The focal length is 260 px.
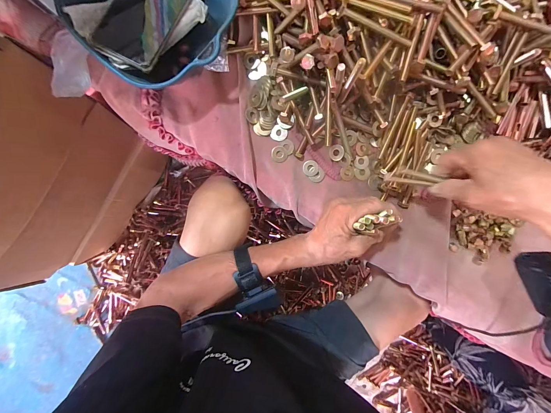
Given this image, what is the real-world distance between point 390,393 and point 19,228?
1153 mm

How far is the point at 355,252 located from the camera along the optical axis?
1.168ft

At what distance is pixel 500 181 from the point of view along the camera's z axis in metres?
0.259

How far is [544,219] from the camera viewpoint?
0.234 metres

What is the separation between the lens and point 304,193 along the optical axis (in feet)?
1.409

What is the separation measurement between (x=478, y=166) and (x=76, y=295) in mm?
1032

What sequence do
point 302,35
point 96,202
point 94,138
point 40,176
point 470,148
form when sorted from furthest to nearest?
point 96,202 → point 94,138 → point 40,176 → point 302,35 → point 470,148

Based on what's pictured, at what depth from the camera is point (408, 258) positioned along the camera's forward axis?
0.449 m

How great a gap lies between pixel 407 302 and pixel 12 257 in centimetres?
73.6

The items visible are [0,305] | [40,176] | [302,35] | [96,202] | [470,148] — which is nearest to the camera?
[470,148]

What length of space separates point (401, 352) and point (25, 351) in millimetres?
1209

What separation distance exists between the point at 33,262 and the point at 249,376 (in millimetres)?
492

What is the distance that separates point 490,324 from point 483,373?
0.226 meters

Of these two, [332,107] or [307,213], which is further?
[307,213]

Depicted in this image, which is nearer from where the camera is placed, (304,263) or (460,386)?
(304,263)

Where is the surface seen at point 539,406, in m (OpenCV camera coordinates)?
(0.504, 0.383, 0.502)

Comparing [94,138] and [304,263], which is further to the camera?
[94,138]

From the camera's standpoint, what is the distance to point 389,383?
3.056 ft

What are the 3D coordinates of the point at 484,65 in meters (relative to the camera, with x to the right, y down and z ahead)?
(0.287, -0.194, 0.362)

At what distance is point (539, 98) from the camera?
42.5cm

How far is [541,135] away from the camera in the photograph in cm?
43.5

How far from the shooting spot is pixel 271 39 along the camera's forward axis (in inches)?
14.57

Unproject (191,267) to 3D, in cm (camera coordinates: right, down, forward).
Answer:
(-12.0, 8.7, 37.5)
